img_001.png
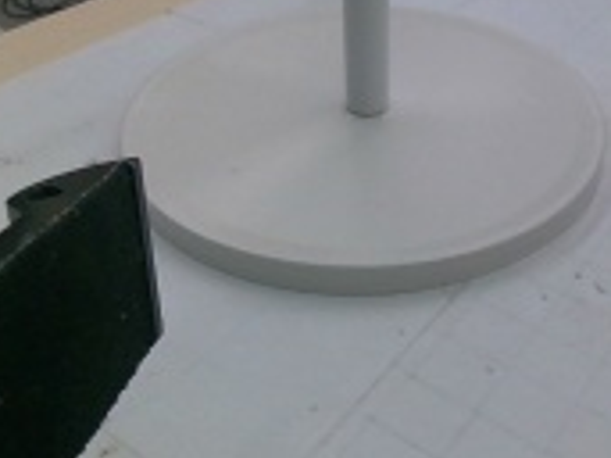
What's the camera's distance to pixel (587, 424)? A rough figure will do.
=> About 219 mm.
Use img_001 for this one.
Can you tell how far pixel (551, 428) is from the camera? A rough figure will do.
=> Pixel (551, 428) sits about 219 mm away.
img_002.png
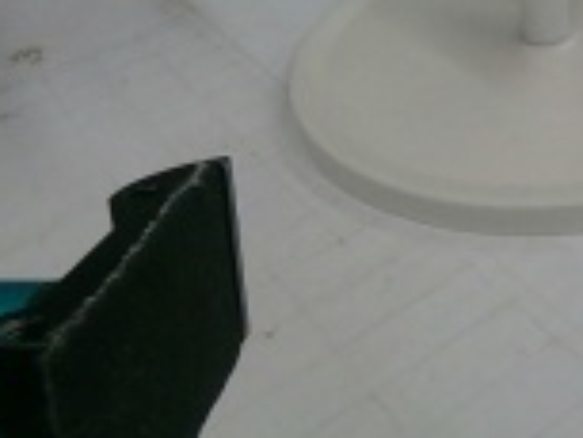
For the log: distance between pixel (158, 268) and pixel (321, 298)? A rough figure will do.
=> Close to 169 mm.
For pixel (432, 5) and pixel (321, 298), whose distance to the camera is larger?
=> Looks like pixel (432, 5).
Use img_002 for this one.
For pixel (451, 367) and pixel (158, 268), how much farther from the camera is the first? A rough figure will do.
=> Something like 133 mm.
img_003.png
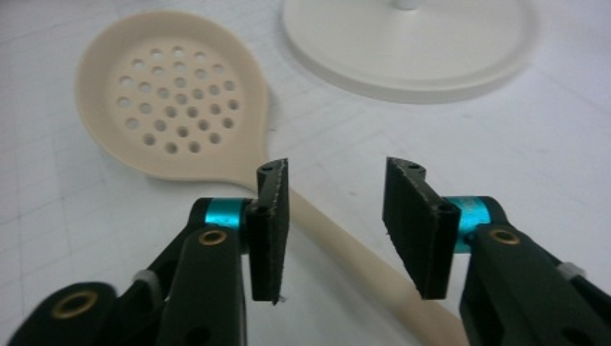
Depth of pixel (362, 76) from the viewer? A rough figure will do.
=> Somewhere near 211 mm.
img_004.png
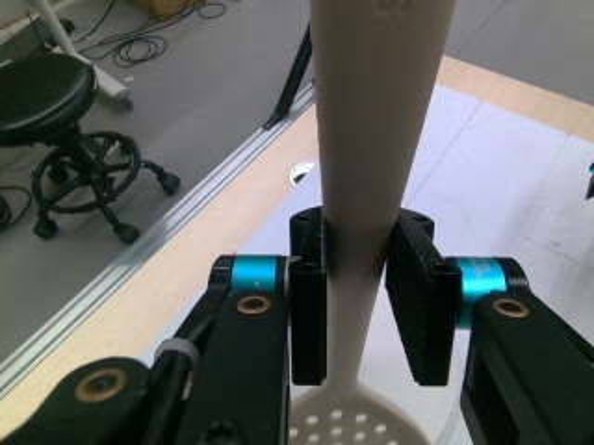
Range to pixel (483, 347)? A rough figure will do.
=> 64 mm or so.
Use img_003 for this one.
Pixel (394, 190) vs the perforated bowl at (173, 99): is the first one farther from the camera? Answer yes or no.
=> no
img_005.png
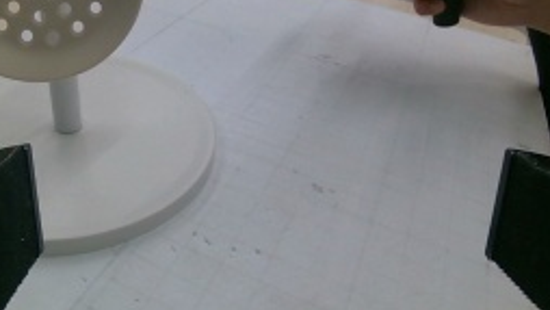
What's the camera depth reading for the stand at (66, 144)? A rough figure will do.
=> Roughly 300 mm.
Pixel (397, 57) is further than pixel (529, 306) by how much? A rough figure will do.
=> About 239 mm further away.
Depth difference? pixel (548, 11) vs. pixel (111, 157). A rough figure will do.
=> Something like 137 mm.
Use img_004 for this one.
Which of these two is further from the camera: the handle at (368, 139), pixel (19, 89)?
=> I think pixel (19, 89).
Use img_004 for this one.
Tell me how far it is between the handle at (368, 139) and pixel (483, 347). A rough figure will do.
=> Looks like 41 mm.
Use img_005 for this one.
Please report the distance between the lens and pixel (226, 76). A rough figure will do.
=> It's about 431 mm away.
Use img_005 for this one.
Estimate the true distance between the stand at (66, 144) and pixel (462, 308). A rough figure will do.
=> The distance is about 259 mm.
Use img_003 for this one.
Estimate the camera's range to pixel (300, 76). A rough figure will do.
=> I'd say 233 mm.
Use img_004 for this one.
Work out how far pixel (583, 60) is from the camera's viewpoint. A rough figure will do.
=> It's roughly 1604 mm from the lens.
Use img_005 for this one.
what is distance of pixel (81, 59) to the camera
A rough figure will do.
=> Pixel (81, 59) sits about 255 mm away.
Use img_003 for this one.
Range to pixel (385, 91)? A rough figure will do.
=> About 208 mm from the camera.
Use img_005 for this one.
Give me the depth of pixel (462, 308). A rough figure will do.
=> 274 mm or so.
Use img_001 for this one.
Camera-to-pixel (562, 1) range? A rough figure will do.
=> 449 mm or so.
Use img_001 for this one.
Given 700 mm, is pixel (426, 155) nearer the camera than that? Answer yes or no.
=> yes
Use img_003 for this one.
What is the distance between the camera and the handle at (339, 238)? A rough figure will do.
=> I'd estimate 159 mm.
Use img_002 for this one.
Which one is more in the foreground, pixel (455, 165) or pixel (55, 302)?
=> The nearer one is pixel (55, 302).
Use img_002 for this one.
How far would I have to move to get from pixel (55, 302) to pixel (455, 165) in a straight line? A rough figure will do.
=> About 202 mm, straight-line.
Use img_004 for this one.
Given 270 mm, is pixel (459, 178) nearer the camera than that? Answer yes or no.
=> no
